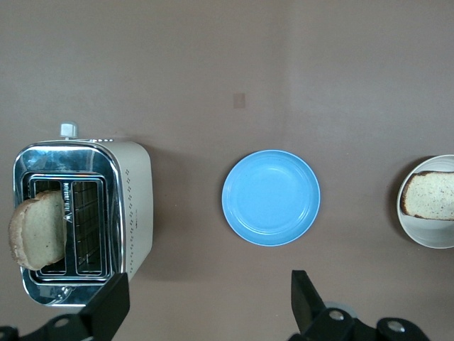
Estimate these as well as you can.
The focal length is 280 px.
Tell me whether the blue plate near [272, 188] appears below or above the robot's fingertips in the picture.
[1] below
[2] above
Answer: 2
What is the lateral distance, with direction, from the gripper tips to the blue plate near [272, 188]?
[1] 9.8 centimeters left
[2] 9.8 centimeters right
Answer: 2
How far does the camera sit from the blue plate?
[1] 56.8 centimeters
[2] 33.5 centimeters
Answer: 1
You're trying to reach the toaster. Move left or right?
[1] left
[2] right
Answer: 1
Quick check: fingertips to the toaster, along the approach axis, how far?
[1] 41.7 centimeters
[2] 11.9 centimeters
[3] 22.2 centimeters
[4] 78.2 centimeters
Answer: 3
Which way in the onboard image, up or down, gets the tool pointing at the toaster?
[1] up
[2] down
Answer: 1
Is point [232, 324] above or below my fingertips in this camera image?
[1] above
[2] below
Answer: 2
